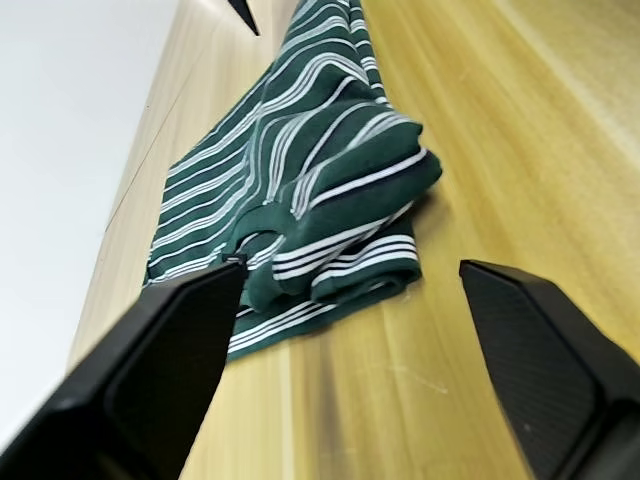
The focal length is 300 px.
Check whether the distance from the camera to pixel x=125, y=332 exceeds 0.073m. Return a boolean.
False
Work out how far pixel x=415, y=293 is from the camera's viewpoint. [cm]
Somewhere near 12.6cm.
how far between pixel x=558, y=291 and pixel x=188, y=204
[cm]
Looks like 29.3cm.
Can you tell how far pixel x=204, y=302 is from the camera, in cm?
Approximately 7.2cm.
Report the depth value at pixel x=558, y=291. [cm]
It's roughly 6.5cm from the lens.
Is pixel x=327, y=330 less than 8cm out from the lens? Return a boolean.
False
